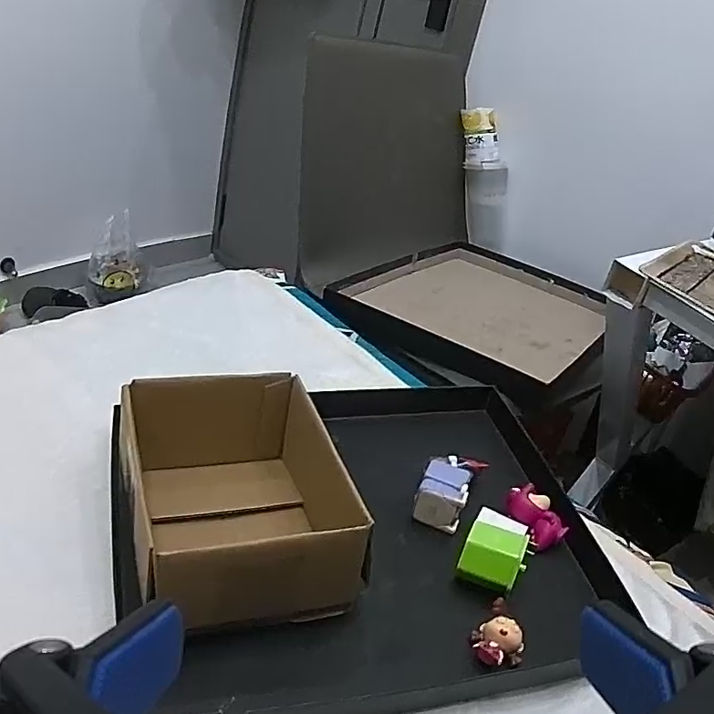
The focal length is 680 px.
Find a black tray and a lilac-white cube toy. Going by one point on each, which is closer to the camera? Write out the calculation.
Black tray: at (390, 679), depth: about 48.8 cm
Lilac-white cube toy: at (443, 492), depth: about 60.2 cm
Depths: 48.8 < 60.2
Closer to the camera: black tray
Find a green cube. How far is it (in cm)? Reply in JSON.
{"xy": [491, 552], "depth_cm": 55.1}
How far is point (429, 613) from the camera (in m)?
0.547
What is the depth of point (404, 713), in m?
0.466
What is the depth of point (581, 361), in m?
0.919
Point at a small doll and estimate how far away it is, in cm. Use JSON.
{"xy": [498, 643], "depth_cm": 50.6}
